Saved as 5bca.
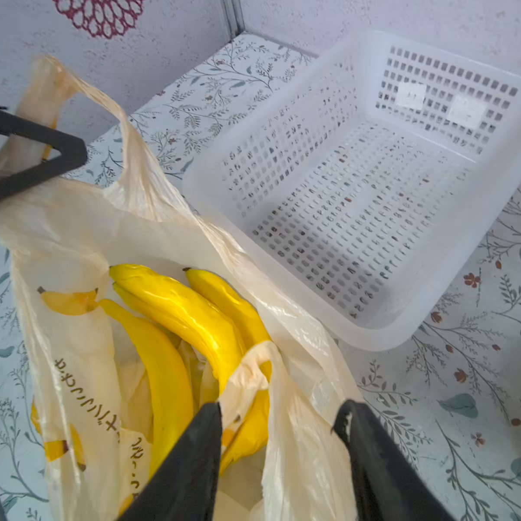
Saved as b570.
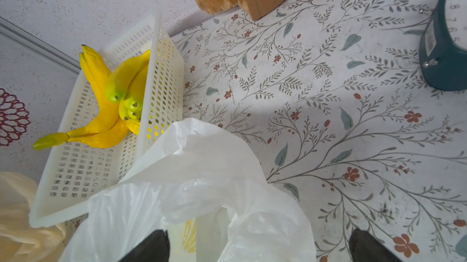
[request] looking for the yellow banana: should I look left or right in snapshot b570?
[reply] Left.
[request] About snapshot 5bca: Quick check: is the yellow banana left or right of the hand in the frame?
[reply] Left.
